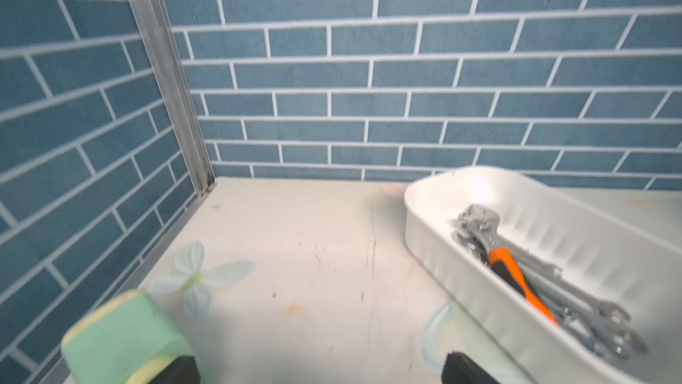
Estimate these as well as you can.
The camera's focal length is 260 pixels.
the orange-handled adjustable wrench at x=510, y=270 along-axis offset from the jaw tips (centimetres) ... 15
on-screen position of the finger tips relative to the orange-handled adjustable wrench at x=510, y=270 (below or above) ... below
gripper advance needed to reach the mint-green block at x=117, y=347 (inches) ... 2
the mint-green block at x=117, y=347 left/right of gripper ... left
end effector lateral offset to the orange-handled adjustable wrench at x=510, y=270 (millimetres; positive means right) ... 200
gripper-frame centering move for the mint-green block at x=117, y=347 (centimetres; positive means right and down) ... -12, 5
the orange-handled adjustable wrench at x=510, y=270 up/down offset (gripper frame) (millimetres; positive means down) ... 89
